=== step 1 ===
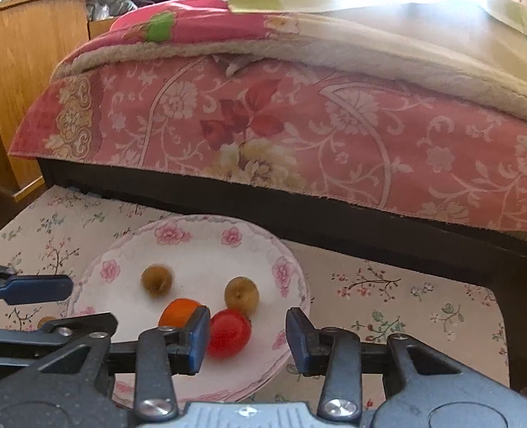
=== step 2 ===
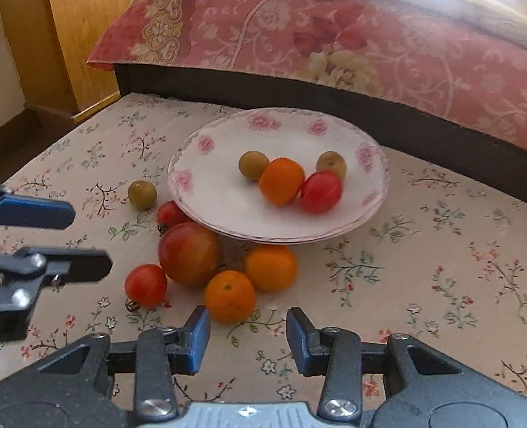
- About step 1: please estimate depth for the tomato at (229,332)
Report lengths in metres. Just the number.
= 0.194
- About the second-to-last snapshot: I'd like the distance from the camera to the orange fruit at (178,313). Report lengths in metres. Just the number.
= 0.195
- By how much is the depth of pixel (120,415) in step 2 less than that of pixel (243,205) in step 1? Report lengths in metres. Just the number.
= 0.258
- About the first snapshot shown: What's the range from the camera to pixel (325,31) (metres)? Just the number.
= 0.218
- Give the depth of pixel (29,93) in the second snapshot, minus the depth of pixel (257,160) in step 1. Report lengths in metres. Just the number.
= 0.548
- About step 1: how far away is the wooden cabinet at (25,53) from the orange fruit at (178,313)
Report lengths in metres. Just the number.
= 0.801
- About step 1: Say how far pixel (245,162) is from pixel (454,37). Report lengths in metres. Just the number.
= 0.246
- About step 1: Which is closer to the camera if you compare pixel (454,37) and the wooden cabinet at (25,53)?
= pixel (454,37)
